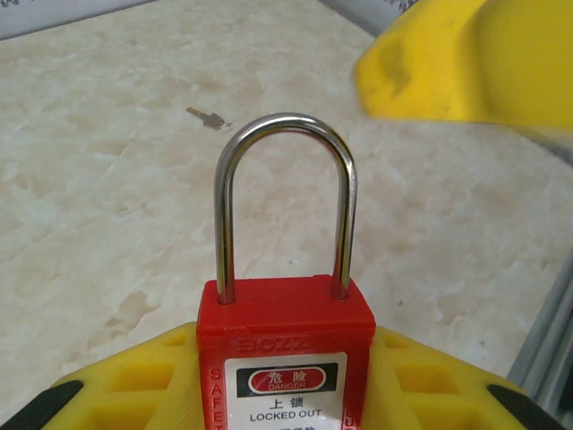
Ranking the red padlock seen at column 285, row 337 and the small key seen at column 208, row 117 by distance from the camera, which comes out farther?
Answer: The small key is deeper.
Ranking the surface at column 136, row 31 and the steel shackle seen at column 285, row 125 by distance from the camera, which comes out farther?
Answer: The surface at column 136, row 31 is deeper.
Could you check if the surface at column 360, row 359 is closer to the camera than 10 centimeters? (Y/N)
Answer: Y
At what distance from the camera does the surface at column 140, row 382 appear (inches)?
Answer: That's 2.9 inches.
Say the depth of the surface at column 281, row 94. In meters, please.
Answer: The surface at column 281, row 94 sits about 0.502 meters away.
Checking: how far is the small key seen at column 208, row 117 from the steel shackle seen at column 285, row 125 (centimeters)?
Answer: About 39.6 centimeters, straight-line.
